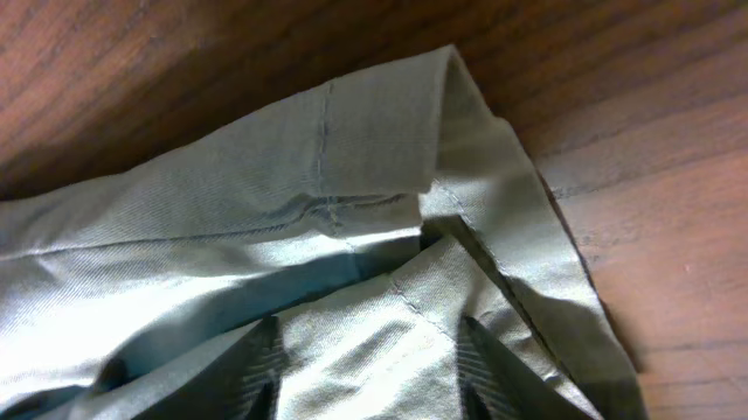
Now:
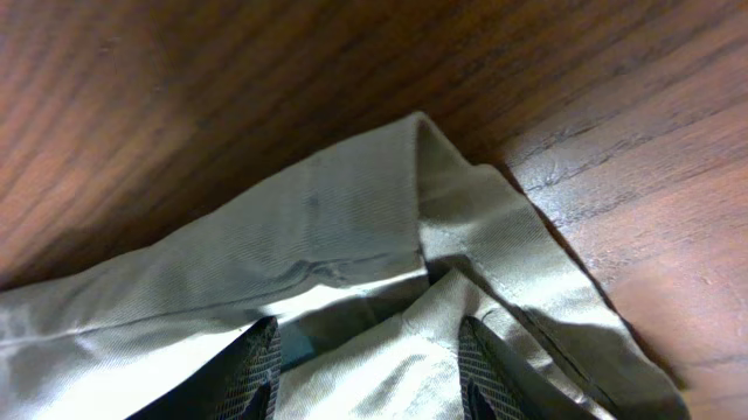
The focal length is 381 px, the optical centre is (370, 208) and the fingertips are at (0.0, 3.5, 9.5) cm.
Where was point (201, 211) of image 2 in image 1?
[188, 140]
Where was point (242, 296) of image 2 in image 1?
[229, 230]
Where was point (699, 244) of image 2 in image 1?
[687, 230]
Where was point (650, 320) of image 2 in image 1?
[625, 302]
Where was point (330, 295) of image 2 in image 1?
[321, 243]
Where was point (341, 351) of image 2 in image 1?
[322, 303]
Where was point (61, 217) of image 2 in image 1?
[27, 130]
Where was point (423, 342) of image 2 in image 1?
[408, 308]
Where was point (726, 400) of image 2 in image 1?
[675, 386]
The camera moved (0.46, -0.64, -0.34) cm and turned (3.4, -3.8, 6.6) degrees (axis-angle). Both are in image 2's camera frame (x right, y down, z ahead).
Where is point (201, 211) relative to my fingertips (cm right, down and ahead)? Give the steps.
In image 1: (188, 140)
Lens distortion: small
Corrected for the turn = (188, 140) rotated by (-3.4, 3.8, -6.6) degrees = (214, 184)
Shift in y = 184 - 211 = -27 px
Pixels from centre = 184 - 208 = -24 px
Depth = (focal length × move down - pixels from centre × move ahead) / shift = (381 × (-0.64) - (-24) × (-0.34)) / (-27) = (-243.84 - 8.16) / (-27) = -252 / (-27) = 9.3 cm
Right of the camera = (x - centre x) × depth / focal length = (201 - 370) × 9.3 / 381 = -4.1 cm
Down from the camera = (y - centre y) × depth / focal length = (211 - 208) × 9.3 / 381 = 0.1 cm
Offset = (right, down, depth) - fingertips = (-4.1, 0.1, 9.3) - (0.0, 3.5, 9.5) = (-4.1, -3.4, -0.2) cm
Between the fingers? no
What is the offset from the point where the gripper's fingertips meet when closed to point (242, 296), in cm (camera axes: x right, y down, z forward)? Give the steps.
In image 1: (229, 230)
Lens distortion: small
Corrected for the turn = (229, 230) rotated by (-3.4, 3.8, -6.6) degrees = (261, 266)
Shift in y = 266 - 296 = -30 px
Pixels from centre = 266 - 208 = 58 px
Depth = (focal length × move down - pixels from centre × move ahead) / shift = (381 × (-0.64) - 58 × (-0.34)) / (-30) = (-243.84 - (-19.72)) / (-30) = -224.12 / (-30) = 7.5 cm
Right of the camera = (x - centre x) × depth / focal length = (242 - 370) × 7.5 / 381 = -2.5 cm
Down from the camera = (y - centre y) × depth / focal length = (296 - 208) × 7.5 / 381 = 1.7 cm
Offset = (right, down, depth) - fingertips = (-2.5, 1.7, 7.5) - (0.0, 3.5, 9.5) = (-2.5, -1.8, -2.0) cm
Between the fingers? no
